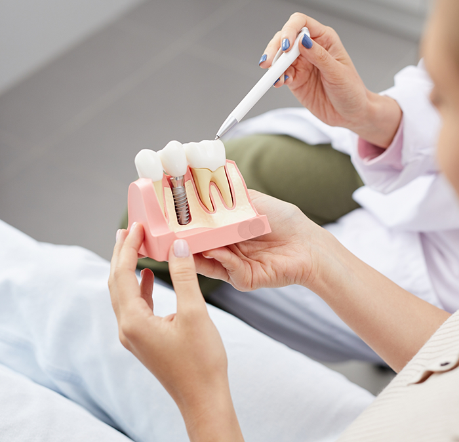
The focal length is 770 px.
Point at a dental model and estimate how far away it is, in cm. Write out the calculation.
Location: (191, 199)
Opposite edges: (130, 184), (267, 220)
Span in the image = sqrt((267 - 130)^2 + (220 - 184)^2) = 142 px
True span ≈ 10.3 cm
Depth = focal length * true span / span in the image = 770 * 10.3 / 142 = 55.9 cm
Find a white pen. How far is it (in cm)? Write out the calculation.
Location: (262, 84)
Opposite edges: (216, 139), (308, 30)
Span in the image = sqrt((308 - 216)^2 + (139 - 30)^2) = 143 px
True span ≈ 11.0 cm
Depth = focal length * true span / span in the image = 770 * 11.0 / 143 = 59.2 cm
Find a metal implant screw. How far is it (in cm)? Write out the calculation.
Location: (180, 199)
Opposite edges: (176, 176), (184, 225)
Span in the image = sqrt((184 - 176)^2 + (225 - 176)^2) = 50 px
True span ≈ 3.6 cm
Depth = focal length * true span / span in the image = 770 * 3.6 / 50 = 55.4 cm
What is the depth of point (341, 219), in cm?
80.8
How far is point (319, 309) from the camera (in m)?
0.739
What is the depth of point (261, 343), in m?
0.640
